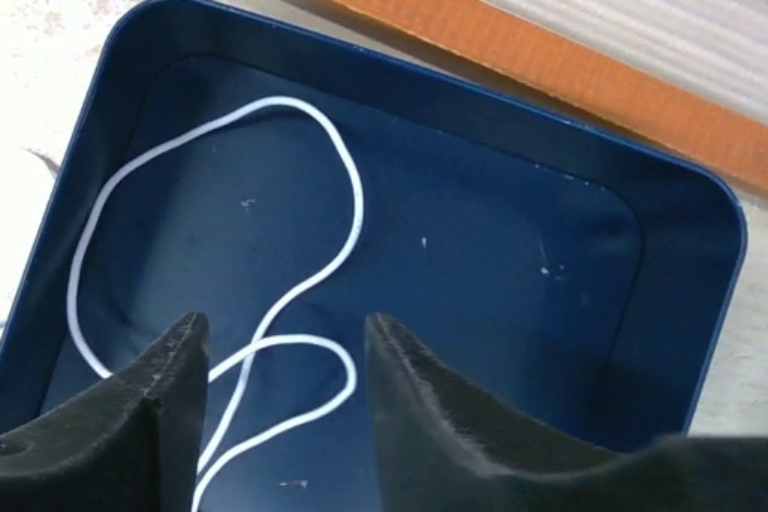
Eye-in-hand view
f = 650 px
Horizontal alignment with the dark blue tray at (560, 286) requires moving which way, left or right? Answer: Hmm, right.
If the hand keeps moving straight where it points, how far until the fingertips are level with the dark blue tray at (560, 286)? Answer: 53 millimeters.
